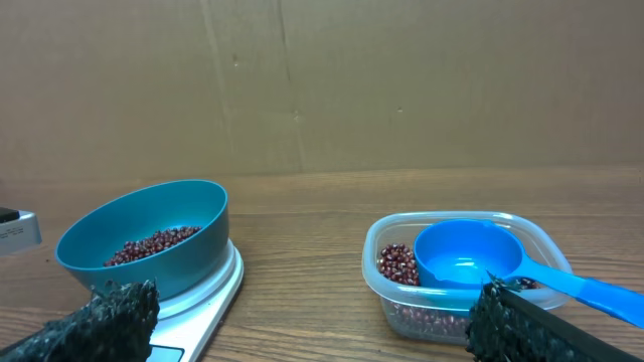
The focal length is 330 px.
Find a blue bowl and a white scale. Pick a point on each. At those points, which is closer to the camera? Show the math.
Blue bowl: pixel (186, 202), depth ~ 42.0 cm
White scale: pixel (193, 311), depth ~ 31.8 cm
Depths: 31.8 < 42.0
Closer: white scale
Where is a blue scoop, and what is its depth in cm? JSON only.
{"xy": [464, 247], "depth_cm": 31.9}
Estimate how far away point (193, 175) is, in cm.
72.0
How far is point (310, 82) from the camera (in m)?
0.588
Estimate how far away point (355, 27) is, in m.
0.537
